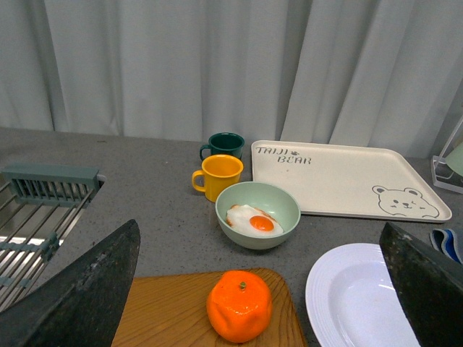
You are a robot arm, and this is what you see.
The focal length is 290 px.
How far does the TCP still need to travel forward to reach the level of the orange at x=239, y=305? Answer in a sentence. Projected onto the approach axis, the distance from the fingertips to the orange at x=239, y=305 comes to 11.8 centimeters.
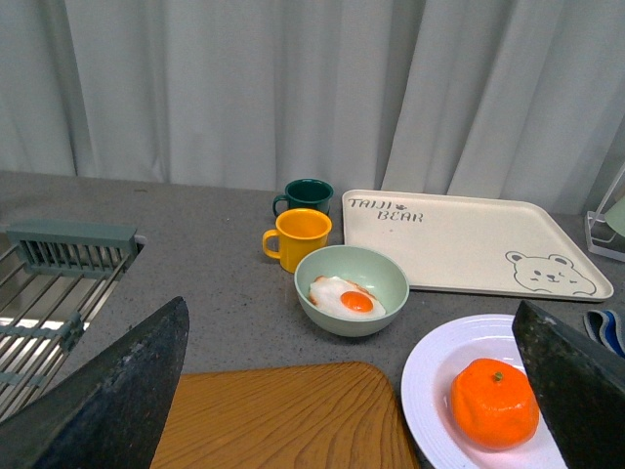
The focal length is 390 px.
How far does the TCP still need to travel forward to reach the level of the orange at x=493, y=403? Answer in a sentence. Projected onto the approach axis, the distance from the fingertips to the orange at x=493, y=403 comes to 14.1 centimeters.
